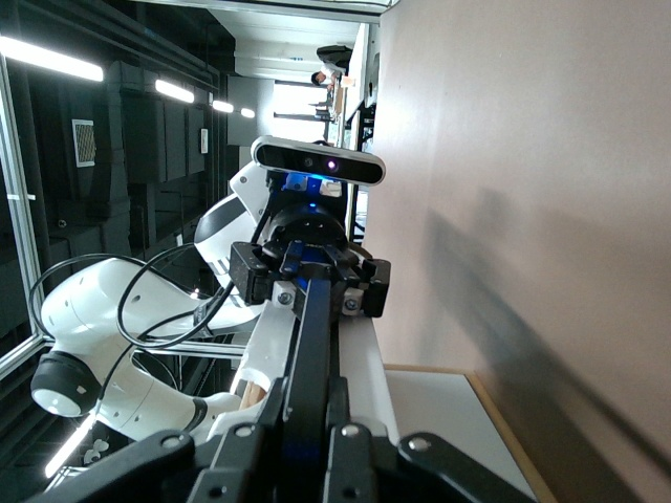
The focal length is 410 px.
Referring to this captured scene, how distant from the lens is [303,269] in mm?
270

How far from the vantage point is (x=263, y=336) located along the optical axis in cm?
24.2

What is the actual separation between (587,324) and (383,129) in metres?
0.964

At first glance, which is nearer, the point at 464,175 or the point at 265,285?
the point at 265,285

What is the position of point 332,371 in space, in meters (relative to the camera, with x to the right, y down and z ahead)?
(-0.003, 0.061, 0.210)

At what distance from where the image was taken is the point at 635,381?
0.193m

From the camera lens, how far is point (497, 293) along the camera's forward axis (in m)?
0.350

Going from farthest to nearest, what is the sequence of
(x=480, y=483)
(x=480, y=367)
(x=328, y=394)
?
(x=480, y=367)
(x=328, y=394)
(x=480, y=483)

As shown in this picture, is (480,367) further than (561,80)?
Yes

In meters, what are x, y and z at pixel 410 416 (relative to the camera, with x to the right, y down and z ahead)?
(0.056, 0.126, 0.312)

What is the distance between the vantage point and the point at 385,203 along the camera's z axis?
1.003 metres

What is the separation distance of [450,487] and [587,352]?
17.9 cm

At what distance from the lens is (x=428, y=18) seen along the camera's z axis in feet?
2.206

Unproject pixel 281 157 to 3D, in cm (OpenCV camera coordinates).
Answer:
(-4.4, -7.4, 31.5)

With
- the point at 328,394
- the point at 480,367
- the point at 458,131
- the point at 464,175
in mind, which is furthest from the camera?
the point at 458,131

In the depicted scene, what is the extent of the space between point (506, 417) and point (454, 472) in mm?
256

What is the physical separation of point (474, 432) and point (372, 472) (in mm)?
239

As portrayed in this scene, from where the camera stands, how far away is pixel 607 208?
0.724 ft

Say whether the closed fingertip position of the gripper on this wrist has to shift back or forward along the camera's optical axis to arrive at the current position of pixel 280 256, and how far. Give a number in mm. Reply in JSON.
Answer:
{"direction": "forward", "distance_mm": 124}

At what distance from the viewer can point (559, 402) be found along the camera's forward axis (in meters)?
0.252

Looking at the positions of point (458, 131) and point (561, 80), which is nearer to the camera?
point (561, 80)

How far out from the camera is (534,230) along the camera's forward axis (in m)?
0.297

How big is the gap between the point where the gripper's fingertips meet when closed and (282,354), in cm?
6.6

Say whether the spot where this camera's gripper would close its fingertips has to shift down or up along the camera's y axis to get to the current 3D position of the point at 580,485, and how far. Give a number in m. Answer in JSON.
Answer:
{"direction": "down", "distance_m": 0.073}

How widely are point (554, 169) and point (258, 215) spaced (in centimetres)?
25.7

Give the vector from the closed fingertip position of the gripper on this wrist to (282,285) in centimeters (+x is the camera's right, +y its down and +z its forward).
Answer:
(-2.5, -3.9, 9.8)

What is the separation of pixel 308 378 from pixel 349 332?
105mm
